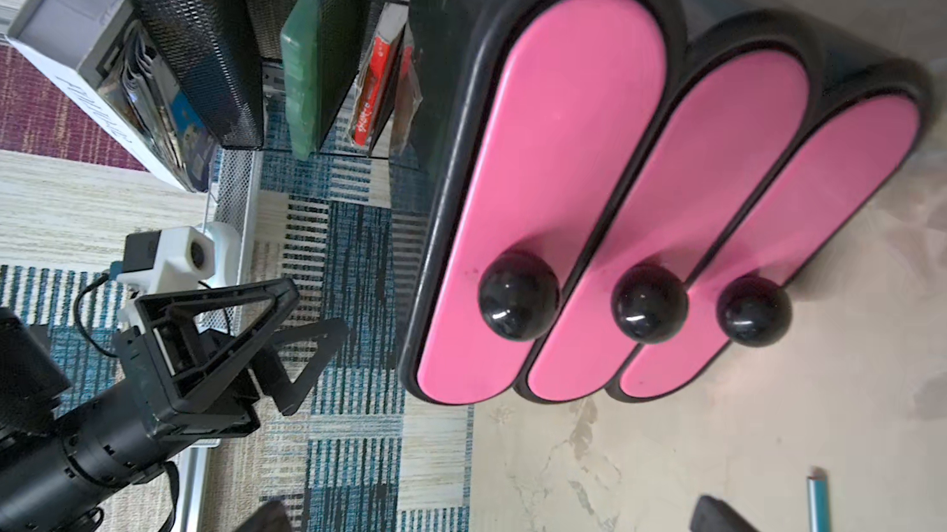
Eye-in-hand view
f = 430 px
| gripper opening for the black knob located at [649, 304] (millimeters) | 29 |
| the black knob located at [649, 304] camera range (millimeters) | 171 |
